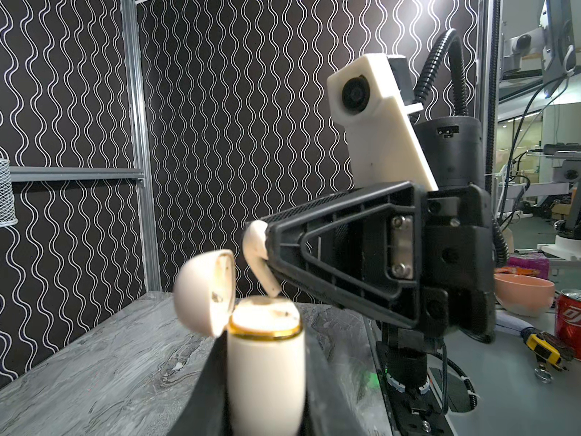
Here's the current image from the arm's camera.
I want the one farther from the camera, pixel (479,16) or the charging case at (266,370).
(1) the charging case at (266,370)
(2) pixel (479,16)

2

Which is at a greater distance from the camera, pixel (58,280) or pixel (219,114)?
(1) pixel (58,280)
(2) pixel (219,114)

2

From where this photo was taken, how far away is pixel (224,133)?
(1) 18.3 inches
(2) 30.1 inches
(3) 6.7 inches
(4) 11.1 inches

2

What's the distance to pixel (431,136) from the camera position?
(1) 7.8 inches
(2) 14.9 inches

1

